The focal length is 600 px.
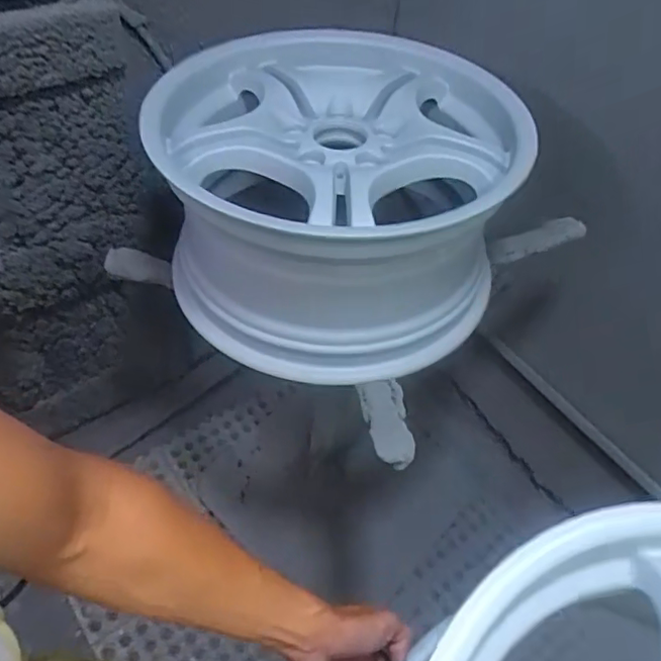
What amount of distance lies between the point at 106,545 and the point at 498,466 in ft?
3.836

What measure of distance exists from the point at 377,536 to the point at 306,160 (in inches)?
37.82

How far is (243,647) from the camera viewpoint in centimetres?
119.4

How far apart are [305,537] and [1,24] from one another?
1144 millimetres

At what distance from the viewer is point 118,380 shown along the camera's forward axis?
1.371 m

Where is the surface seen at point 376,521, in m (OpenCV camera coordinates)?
(0.107, 0.441, 1.399)

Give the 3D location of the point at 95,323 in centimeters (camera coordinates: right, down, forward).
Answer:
(-46.9, -1.4, 121.4)

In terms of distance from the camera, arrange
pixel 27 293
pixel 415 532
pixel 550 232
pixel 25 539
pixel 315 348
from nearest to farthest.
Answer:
pixel 25 539, pixel 315 348, pixel 550 232, pixel 27 293, pixel 415 532

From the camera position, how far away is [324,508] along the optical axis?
1.422 m

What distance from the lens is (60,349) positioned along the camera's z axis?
120.0 cm

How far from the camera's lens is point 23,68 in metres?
0.807

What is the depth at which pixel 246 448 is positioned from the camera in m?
1.469

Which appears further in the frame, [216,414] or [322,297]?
[216,414]

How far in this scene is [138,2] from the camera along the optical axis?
0.872 m

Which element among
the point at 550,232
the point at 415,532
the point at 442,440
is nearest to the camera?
the point at 550,232

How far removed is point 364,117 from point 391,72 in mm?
149

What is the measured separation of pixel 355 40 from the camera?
86.5 cm

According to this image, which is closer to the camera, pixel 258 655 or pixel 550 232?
pixel 550 232

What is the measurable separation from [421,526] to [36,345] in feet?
2.934

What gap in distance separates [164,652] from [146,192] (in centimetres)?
88.9

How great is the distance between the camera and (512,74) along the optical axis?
1.138 m

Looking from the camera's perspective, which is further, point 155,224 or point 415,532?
point 415,532

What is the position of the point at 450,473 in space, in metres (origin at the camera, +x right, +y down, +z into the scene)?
(0.287, 0.341, 1.436)
